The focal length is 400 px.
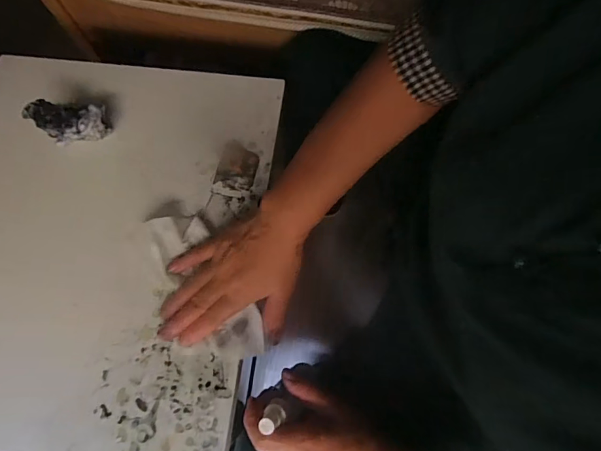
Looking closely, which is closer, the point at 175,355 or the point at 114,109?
the point at 175,355

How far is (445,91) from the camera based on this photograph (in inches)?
12.20

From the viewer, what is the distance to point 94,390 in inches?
16.49

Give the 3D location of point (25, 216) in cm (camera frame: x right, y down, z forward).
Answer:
(-32.0, -1.3, 47.6)

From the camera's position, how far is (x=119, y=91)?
0.506 m

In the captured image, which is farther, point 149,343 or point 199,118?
point 199,118

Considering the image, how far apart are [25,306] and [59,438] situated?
141 mm

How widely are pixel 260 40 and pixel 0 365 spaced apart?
53.7 cm

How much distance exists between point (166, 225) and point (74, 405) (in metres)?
0.192

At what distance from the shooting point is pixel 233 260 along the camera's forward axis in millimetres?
405

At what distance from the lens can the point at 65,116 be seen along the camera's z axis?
45.3 cm

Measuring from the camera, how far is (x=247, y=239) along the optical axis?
39.9 cm

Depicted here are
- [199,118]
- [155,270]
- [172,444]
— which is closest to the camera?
[172,444]

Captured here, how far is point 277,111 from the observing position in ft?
1.624

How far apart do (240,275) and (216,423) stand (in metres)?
0.141

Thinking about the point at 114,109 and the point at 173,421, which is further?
the point at 114,109

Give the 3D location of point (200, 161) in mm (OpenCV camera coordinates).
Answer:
(-121, -79, 483)

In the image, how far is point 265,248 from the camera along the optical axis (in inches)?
15.30

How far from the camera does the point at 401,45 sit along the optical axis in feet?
0.993

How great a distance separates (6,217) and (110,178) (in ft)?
0.433

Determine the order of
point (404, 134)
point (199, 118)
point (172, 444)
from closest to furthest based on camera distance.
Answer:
point (404, 134)
point (172, 444)
point (199, 118)

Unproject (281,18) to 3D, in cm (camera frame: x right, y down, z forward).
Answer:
(-2.8, -30.3, 56.4)

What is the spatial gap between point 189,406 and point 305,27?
50.4 cm
